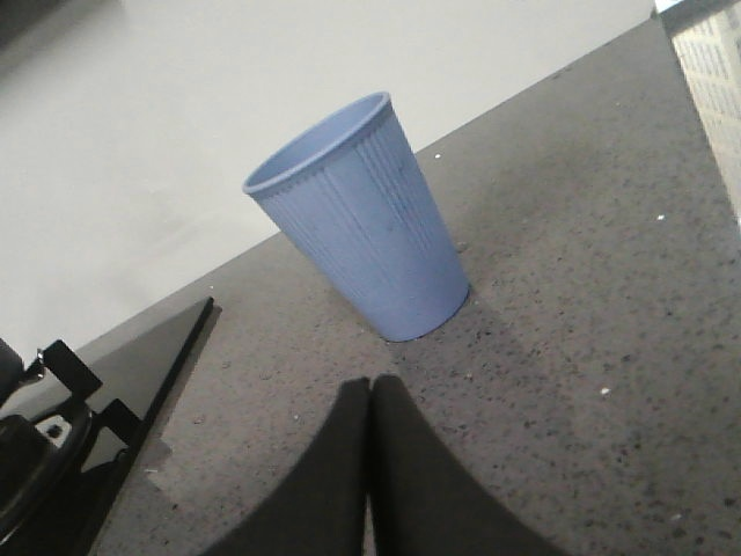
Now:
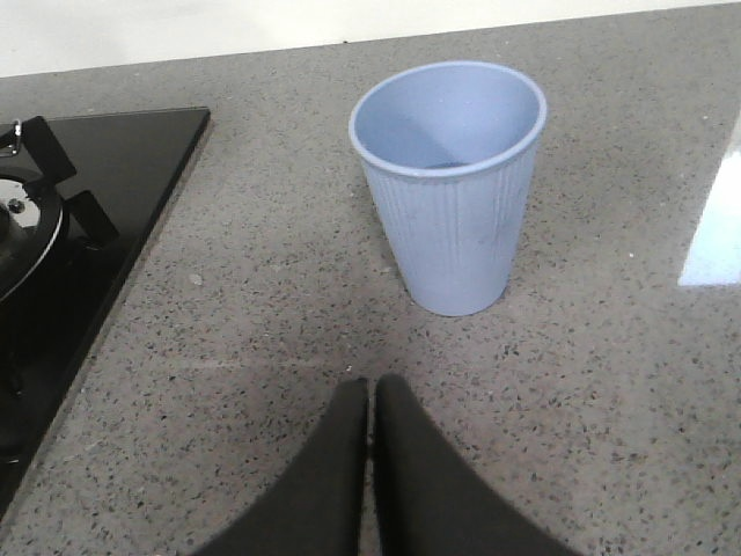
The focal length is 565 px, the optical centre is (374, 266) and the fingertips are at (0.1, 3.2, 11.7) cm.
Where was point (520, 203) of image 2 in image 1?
[410, 182]
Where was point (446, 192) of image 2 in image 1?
[320, 183]
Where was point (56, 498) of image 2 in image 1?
out of view
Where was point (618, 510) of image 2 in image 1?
[624, 411]
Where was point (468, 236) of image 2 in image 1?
[371, 225]
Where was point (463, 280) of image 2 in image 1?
[402, 280]
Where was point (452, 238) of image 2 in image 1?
[358, 233]
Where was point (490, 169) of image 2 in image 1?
[345, 145]
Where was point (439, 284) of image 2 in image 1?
[385, 296]
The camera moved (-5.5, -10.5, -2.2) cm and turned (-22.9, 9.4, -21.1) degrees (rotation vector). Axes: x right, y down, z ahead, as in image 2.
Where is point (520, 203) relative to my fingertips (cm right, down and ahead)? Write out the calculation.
Match in image 1: (410, 182)
Lens distortion: small
With the camera's turn undone = (410, 182) rotated by (22.9, -9.4, 21.1) degrees = (394, -68)
Shift in y = -68 − 203 = -271 px
Pixels from centre = -68 − 266 = -334 px
Depth = (focal length × move down − pixels from centre × move ahead) ÷ shift = (565 × (-10.5) − (-334) × (-2.2)) ÷ (-271) = (-5932.5 − 734.8) ÷ (-271) = -6667.3 ÷ (-271) = 24.6 cm
Right of the camera = (x − centre x) × depth ÷ focal length = (520 − 374) × 24.6 ÷ 565 = 6.4 cm
Down from the camera = (y − centre y) × depth ÷ focal length = (203 − 266) × 24.6 ÷ 565 = -2.7 cm
Offset = (right, down, depth) − fingertips = (6.4, -2.7, 24.6) − (0.1, 3.2, 11.7) = (6.3, -5.9, 12.9) cm
Is that point where the fingertips would close? no
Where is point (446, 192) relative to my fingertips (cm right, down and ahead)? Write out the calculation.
Match in image 1: (320, 183)
Lens distortion: small
With the camera's turn undone = (320, 183) rotated by (22.9, -9.4, 21.1) degrees = (296, -115)
Shift in y = -115 − 192 = -307 px
Pixels from centre = -115 − 266 = -381 px
Depth = (focal length × move down − pixels from centre × move ahead) ÷ shift = (565 × (-10.5) − (-381) × (-2.2)) ÷ (-307) = (-5932.5 − 838.2) ÷ (-307) = -6770.7 ÷ (-307) = 22.1 cm
Right of the camera = (x − centre x) × depth ÷ focal length = (446 − 374) × 22.1 ÷ 565 = 2.8 cm
Down from the camera = (y − centre y) × depth ÷ focal length = (192 − 266) × 22.1 ÷ 565 = -2.9 cm
Offset = (right, down, depth) − fingertips = (2.8, -2.9, 22.1) − (0.1, 3.2, 11.7) = (2.7, -6.1, 10.4) cm
Is that point where the fingertips would close? no
